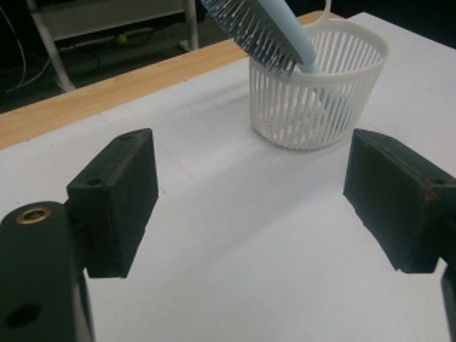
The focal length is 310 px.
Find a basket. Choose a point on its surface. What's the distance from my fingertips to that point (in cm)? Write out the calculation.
Where the fingertips would meet: pixel (250, 157), depth ~ 10.8 cm
Basket: pixel (307, 107), depth ~ 28.3 cm
Forward = object depth - fingertip depth = 28.3 - 10.8 = 17.5 cm
Right of the fingertips ~ 6.0 cm
Down from the fingertips ~ -5.4 cm
Total distance = sqrt(forward**2 + right**2 + down**2) = sqrt(17.5**2 + 6.0**2 + (-5.4)**2) = 19.3 cm
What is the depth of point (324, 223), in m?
0.270
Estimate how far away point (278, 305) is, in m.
0.220
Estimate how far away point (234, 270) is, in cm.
23.8
